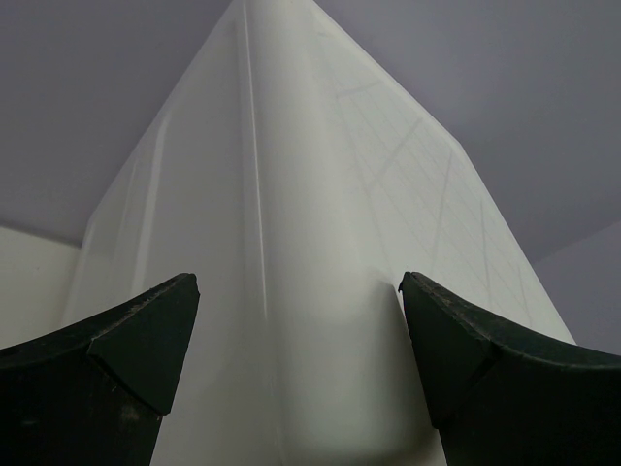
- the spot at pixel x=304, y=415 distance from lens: 122 millimetres.
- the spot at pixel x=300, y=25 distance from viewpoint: 288 millimetres.
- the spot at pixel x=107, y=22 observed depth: 354 millimetres.
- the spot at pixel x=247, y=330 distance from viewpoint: 157 millimetres.
